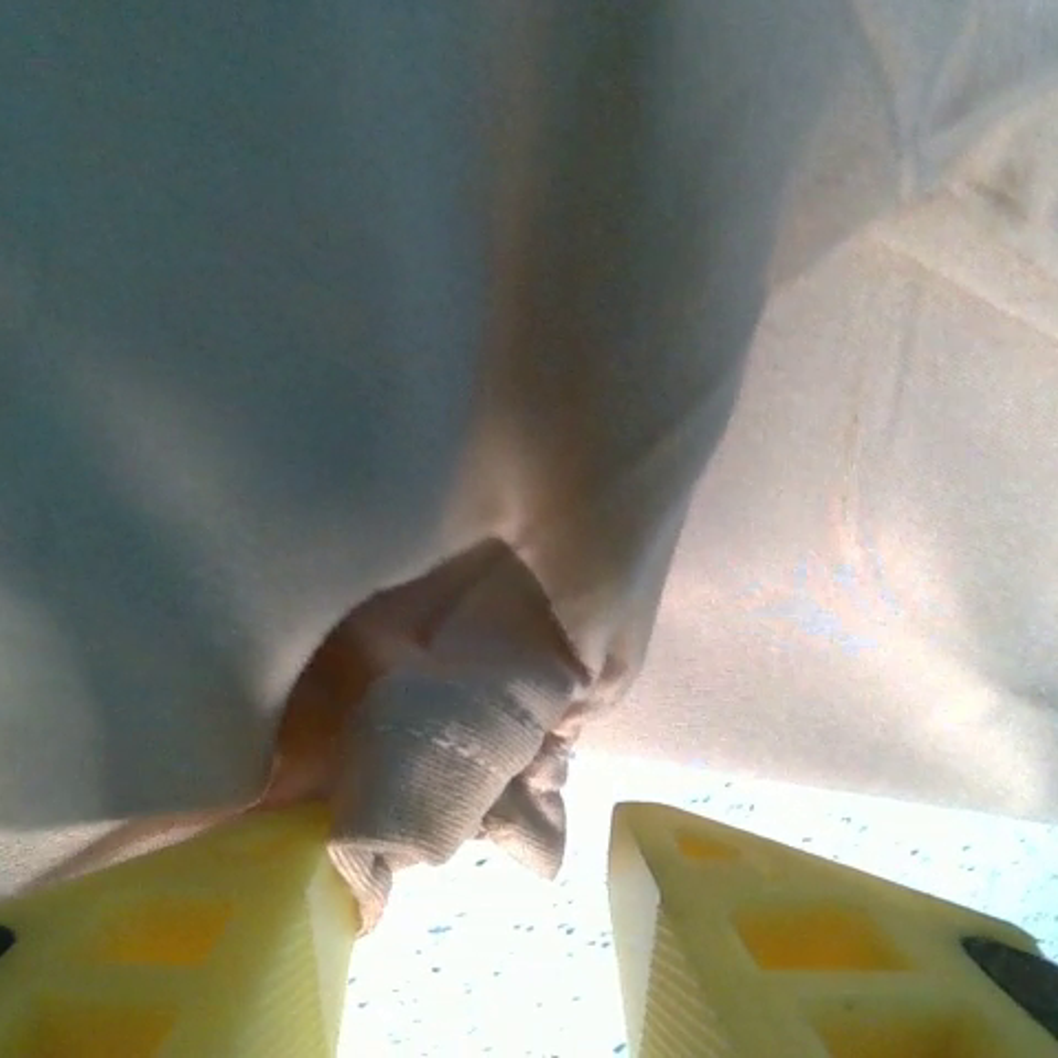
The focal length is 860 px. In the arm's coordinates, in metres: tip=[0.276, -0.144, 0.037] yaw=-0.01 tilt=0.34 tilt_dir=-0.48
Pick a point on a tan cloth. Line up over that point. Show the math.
Tan cloth: pixel (210, 336)
Where the gripper would land: (468, 802)
Gap right in the image ≈ -0.018 m
Gap up in the image ≈ 0.049 m
Image right, in the arm's axes = (cos(yaw), sin(yaw)) = (cos(-0.01), sin(-0.01)) = (1.000, -0.010)
Image up, in the arm's axes = (-sin(yaw), cos(yaw)) = (0.010, 1.000)
Move = gap right × image right + gap up × image up = -0.018 × (1.000, -0.010) + 0.049 × (0.010, 1.000) = (-0.018, 0.049) m
Target = tip + move = (0.276, -0.144) + (-0.018, 0.049) = (0.258, -0.095) m
Distance to move = √((-0.018)² + 0.049²) = 0.052 m
Lined up before moving (within 0.02 m)? 0.052 ≥ 0.02, so no
